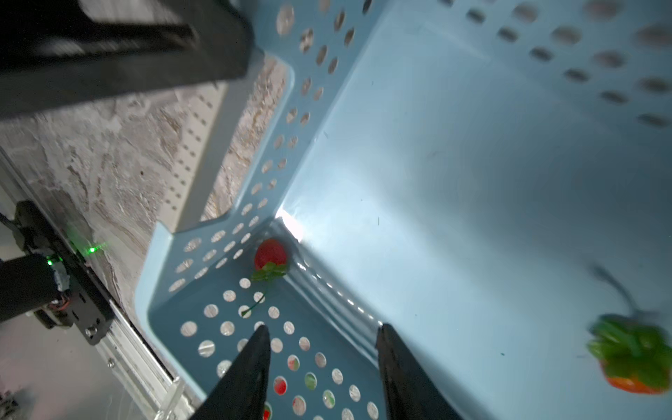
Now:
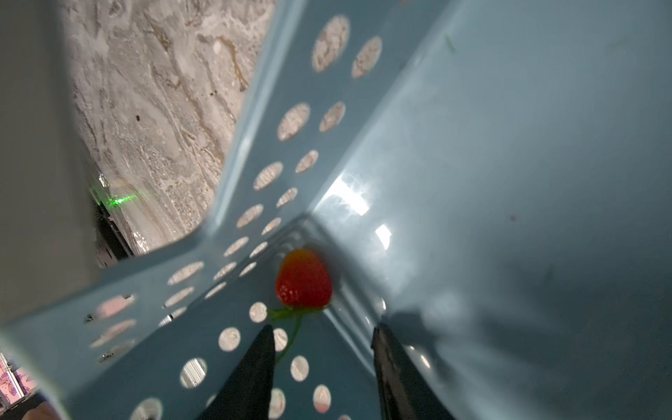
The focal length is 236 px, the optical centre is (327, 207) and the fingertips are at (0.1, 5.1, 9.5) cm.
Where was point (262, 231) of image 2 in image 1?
[249, 223]
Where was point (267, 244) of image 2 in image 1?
[250, 236]
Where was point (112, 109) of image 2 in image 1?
[115, 168]
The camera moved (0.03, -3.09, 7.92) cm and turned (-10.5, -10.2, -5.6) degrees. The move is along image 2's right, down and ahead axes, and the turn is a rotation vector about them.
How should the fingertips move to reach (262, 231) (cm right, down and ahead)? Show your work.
Match in image 1: (249, 223)
Lens distortion: small
Corrected for the turn = (249, 223) rotated by (10.5, 10.2, 5.6) degrees = (294, 174)
Shift in y = 174 - 231 = -57 px
Pixels from centre = 174 - 207 = -33 px
Depth = (focal length * move down - pixels from centre * move ahead) / shift = (236 * (-3.09) - (-33) * 7.92) / (-57) = (-729.24 - (-261.36)) / (-57) = -467.88 / (-57) = 8.2 cm
Right of the camera = (x - centre x) * depth / focal length = (262 - 327) * 8.2 / 236 = -2.3 cm
Down from the camera = (y - centre y) * depth / focal length = (231 - 207) * 8.2 / 236 = 0.8 cm
From the fingertips = (right, down, depth) - fingertips = (-2.3, 0.8, 8.2) - (0.1, 5.1, 9.5) = (-2.4, -4.3, -1.3) cm
Would the fingertips close on that exact spot? no
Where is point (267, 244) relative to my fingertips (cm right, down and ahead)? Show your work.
Match in image 1: (250, 236)
Lens distortion: small
Corrected for the turn = (250, 236) rotated by (10.5, 10.2, 5.6) degrees = (294, 187)
Shift in y = 187 - 244 = -57 px
Pixels from centre = 187 - 207 = -20 px
Depth = (focal length * move down - pixels from centre * move ahead) / shift = (236 * (-3.09) - (-20) * 7.92) / (-57) = (-729.24 - (-158.4)) / (-57) = -570.84 / (-57) = 10.0 cm
Right of the camera = (x - centre x) * depth / focal length = (267 - 327) * 10.0 / 236 = -2.5 cm
Down from the camera = (y - centre y) * depth / focal length = (244 - 207) * 10.0 / 236 = 1.6 cm
From the fingertips = (right, down, depth) - fingertips = (-2.5, 1.6, 10.0) - (0.1, 5.1, 9.5) = (-2.6, -3.5, 0.5) cm
Would the fingertips close on that exact spot? no
